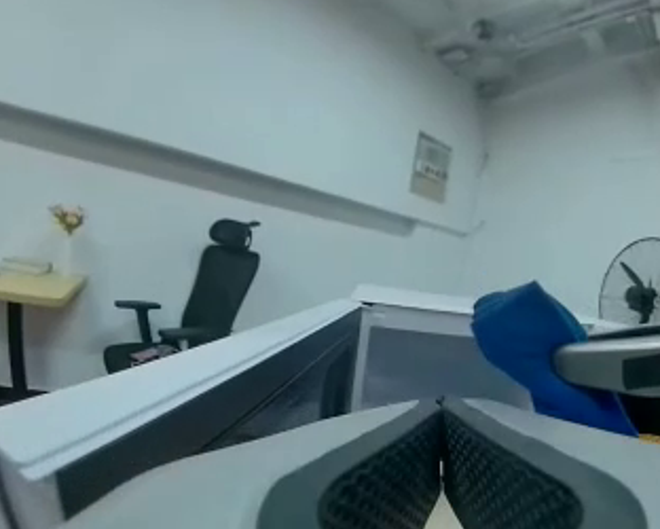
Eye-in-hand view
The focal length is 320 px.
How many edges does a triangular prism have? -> 9 edges
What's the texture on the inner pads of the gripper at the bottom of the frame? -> They have a dark, bumpy grid-like texture.
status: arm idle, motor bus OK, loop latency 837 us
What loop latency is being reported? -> 837 us
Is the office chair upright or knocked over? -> The chair is upright, though the camera view is tilted.
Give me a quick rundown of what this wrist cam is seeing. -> A white-walled room seen past the gripper fingers, with a black office chair, a small table holding flowers, a white-topped partition, a fan and something blue held in another gripper at the right.
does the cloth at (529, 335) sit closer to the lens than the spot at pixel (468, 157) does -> yep
